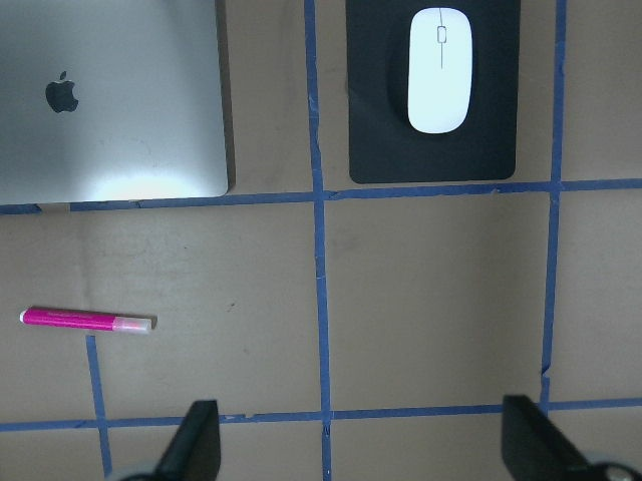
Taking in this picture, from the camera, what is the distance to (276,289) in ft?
1.60

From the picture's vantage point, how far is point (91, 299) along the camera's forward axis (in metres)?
0.49

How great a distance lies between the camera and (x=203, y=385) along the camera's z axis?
50.7cm

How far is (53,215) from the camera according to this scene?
472 mm

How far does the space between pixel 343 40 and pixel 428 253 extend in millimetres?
225

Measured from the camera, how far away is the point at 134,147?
0.45 meters

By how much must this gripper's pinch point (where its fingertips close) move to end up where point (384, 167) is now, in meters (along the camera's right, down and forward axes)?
(0.050, -0.130, 0.305)

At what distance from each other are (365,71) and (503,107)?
0.14 metres

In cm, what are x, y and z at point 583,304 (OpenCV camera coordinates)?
(27.5, 6.7, 49.2)

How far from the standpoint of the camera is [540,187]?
470 mm

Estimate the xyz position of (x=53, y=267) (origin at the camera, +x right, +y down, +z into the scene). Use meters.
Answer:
(-0.279, 0.027, 0.482)

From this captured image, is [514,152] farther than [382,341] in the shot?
No

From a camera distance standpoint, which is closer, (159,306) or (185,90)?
(185,90)

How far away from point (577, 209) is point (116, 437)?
0.55 m

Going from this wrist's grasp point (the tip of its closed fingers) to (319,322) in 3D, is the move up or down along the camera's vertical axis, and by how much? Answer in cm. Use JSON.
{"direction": "down", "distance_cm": 2.9}

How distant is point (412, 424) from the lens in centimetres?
51.6

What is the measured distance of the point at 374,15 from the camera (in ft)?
1.44

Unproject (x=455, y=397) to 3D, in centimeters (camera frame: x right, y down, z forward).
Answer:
(14.5, 17.2, 51.1)

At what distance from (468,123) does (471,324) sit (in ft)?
0.68

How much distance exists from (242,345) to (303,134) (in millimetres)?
230

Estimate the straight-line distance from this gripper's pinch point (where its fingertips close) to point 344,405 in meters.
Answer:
0.37

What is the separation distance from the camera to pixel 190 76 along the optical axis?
0.44 metres

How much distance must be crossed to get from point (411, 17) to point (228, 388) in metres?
0.42

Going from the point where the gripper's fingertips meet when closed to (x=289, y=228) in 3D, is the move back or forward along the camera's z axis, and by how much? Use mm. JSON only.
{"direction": "forward", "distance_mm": 316}
